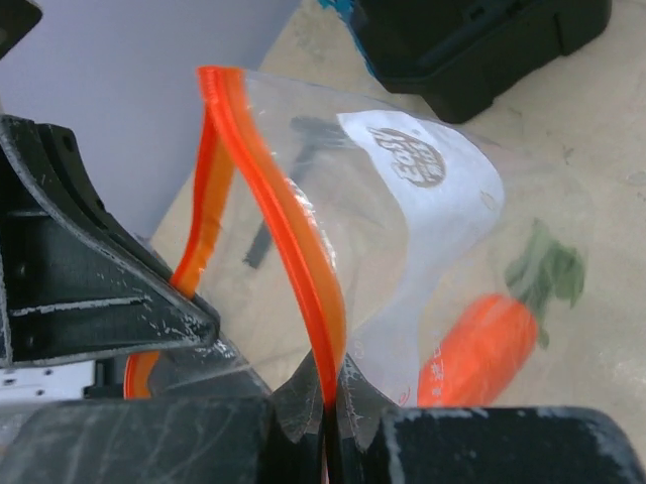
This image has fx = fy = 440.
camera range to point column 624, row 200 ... 14 inches
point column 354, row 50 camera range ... 23 inches
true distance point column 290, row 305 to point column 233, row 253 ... 5 inches
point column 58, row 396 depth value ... 16 inches
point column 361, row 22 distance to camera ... 14 inches
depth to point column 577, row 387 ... 13 inches
